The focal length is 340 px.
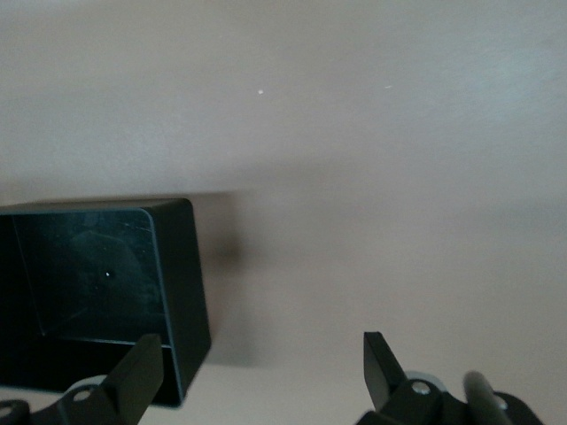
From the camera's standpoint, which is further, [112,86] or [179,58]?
[112,86]

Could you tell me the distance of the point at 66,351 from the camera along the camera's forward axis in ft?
1.58

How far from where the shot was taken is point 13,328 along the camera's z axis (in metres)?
0.47

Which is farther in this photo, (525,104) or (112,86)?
(112,86)

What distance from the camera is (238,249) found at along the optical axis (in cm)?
44.5

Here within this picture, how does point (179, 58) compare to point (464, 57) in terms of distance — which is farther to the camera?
point (179, 58)

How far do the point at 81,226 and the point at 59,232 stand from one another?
39mm

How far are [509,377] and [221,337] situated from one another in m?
0.37

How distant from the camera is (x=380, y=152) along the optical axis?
377 millimetres

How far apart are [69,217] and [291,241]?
0.998 ft

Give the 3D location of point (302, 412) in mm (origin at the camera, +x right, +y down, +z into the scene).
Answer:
(24, 281, 481)

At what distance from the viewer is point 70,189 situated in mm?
482

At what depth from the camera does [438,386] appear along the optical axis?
0.347 feet

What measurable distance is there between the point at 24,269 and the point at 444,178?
0.58m

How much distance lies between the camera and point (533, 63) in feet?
1.07

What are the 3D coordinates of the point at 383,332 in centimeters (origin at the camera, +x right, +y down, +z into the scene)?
(12.1, 14.8, 42.5)

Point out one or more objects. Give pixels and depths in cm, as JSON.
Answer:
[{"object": "box", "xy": [182, 293], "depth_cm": 38.8}]

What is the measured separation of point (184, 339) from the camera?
387 millimetres
